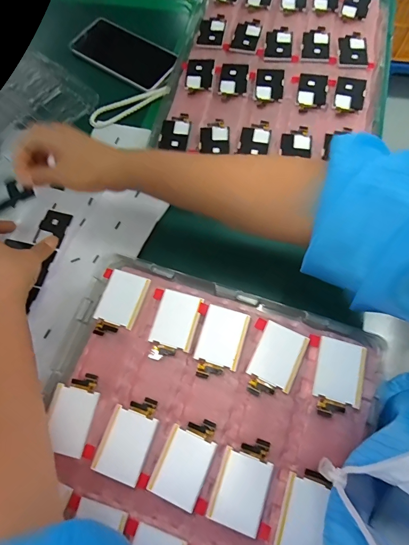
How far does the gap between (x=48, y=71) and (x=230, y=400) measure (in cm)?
49.4

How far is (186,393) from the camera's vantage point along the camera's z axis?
0.260 m

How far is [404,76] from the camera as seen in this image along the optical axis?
1.201m

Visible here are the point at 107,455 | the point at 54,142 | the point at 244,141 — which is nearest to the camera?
the point at 107,455

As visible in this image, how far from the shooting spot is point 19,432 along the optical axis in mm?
217

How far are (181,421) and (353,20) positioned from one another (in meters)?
0.508

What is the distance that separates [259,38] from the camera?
420 millimetres

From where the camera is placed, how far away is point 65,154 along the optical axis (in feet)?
1.025

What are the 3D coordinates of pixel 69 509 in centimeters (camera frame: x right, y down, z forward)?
(-9.6, 16.8, 23.5)

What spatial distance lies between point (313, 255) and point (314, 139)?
0.170m

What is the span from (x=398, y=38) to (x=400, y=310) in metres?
1.259

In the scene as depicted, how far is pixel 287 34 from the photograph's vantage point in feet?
1.365

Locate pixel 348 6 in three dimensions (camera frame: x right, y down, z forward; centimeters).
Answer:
(18.4, -34.1, 42.5)

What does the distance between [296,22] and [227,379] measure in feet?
1.477

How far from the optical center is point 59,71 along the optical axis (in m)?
0.465

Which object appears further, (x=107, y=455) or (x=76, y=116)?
(x=76, y=116)

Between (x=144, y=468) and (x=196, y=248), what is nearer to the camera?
(x=144, y=468)

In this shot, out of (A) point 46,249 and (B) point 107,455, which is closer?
(B) point 107,455

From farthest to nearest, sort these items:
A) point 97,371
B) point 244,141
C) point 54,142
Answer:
point 244,141 → point 54,142 → point 97,371

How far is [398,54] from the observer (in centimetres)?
114.9

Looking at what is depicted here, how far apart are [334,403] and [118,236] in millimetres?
283

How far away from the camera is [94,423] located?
0.840ft

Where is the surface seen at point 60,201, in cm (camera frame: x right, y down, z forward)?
(-17.9, -8.8, 41.2)
